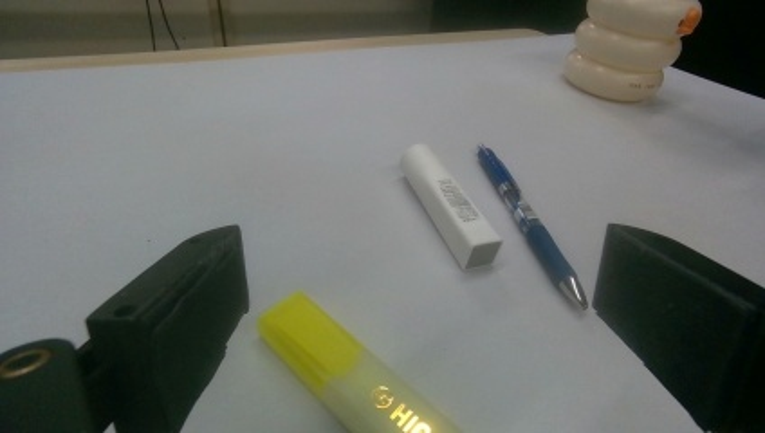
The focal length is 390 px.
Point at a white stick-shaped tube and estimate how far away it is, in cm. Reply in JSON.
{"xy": [451, 206], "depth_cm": 21.0}
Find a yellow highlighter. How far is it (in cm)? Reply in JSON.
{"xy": [361, 386], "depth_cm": 13.5}
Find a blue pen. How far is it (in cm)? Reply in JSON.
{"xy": [527, 221], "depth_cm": 22.6}
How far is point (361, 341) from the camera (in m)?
0.164
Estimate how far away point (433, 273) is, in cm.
19.9
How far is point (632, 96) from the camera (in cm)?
40.6
